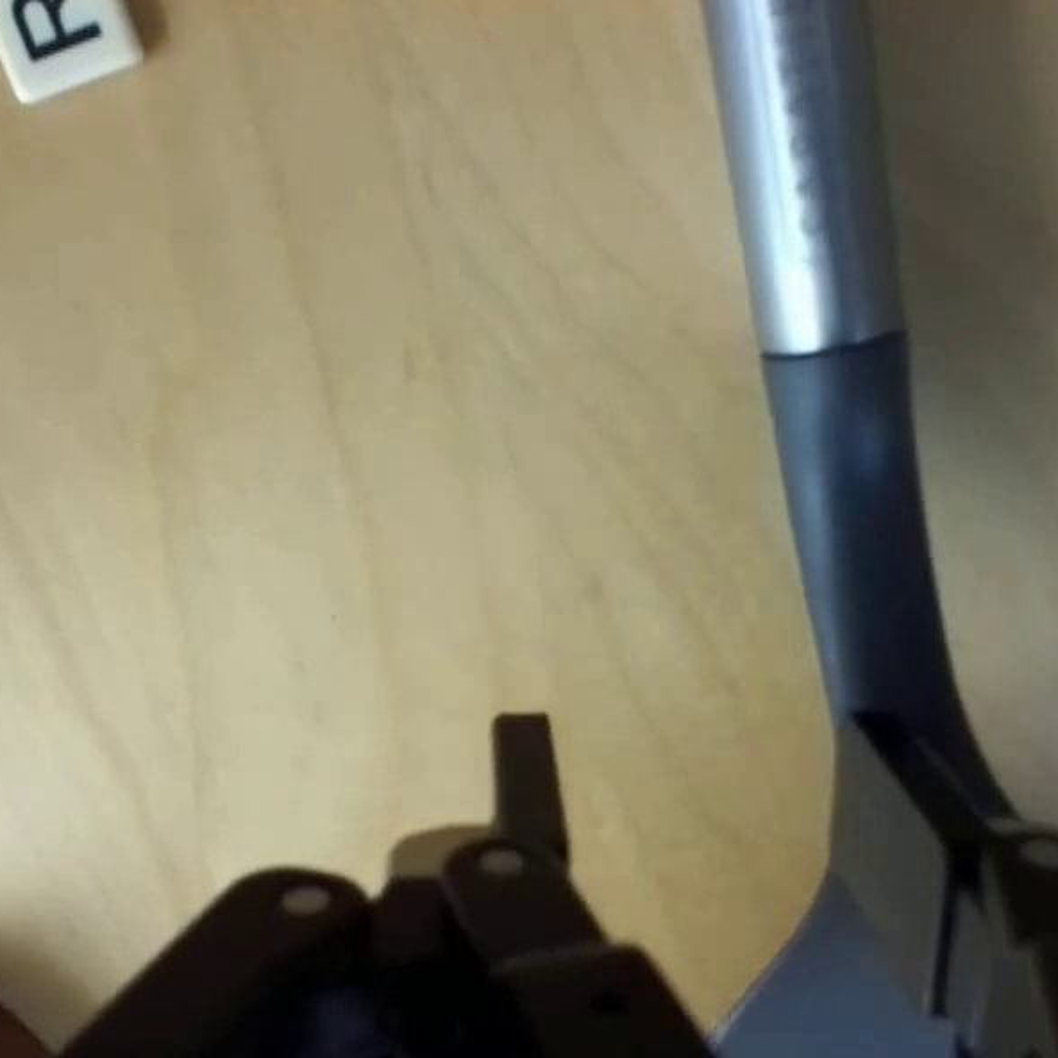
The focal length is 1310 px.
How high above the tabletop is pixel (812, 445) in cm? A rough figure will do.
3 centimeters.
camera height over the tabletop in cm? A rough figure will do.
19 centimeters.
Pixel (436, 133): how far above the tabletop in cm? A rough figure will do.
0 centimeters.
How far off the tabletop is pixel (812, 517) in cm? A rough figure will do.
3 centimeters.
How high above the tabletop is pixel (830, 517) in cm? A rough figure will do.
3 centimeters.
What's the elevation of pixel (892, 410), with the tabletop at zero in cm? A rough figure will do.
3 centimeters.
